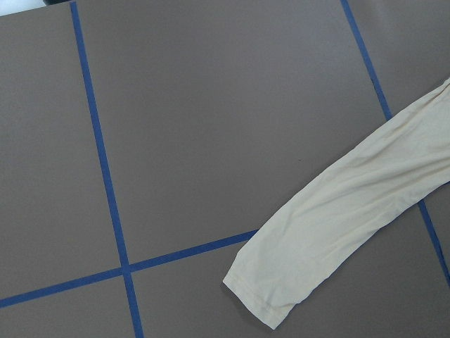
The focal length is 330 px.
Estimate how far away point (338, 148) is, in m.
0.45
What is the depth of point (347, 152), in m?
0.45
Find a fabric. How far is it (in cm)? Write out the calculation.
Location: (401, 163)
Edge pixels: (327, 169), (377, 229)
Span in pixels = sqrt((377 - 327)^2 + (229 - 169)^2) = 78 px
Real span ≈ 10.0 cm
Depth = focal length * real span / span in pixels = 330 * 10.0 / 78 = 42.3 cm
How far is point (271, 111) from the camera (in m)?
0.46
